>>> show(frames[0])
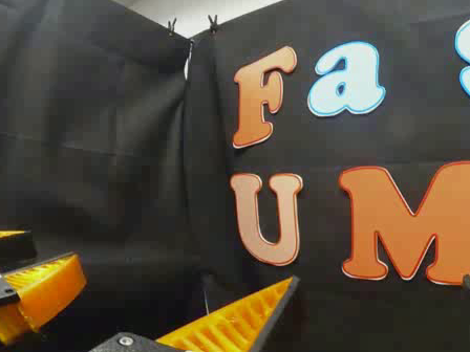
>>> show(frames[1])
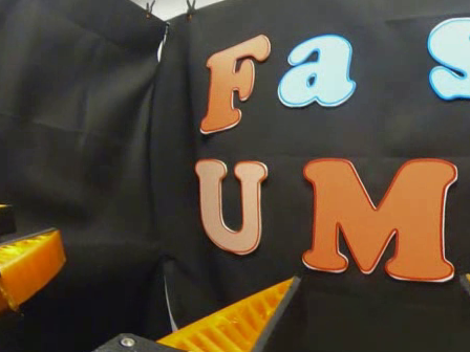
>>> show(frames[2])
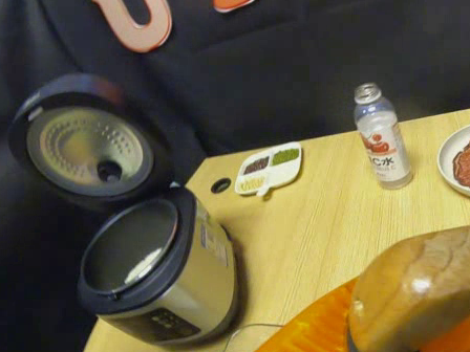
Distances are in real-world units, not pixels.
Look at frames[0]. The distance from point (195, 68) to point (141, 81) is twenty-two centimetres.
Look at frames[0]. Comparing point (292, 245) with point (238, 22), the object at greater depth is point (238, 22).
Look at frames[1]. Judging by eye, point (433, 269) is fifty-nine centimetres from the camera.
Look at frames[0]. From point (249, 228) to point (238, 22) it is eighty-one centimetres.
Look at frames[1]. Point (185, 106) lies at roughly one hundred thirteen centimetres from the camera.
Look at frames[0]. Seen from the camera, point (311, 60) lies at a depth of eighty-seven centimetres.
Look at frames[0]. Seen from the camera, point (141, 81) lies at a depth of one hundred eight centimetres.
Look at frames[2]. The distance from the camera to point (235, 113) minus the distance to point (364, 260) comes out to forty-six centimetres.
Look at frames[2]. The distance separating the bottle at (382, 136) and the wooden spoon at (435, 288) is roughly forty-three centimetres.
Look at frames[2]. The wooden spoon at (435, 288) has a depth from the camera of six centimetres.
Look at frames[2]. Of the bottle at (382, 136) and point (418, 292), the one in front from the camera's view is point (418, 292).
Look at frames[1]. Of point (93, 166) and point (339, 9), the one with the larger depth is point (93, 166).
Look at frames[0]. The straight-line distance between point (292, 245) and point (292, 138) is thirty-two centimetres.
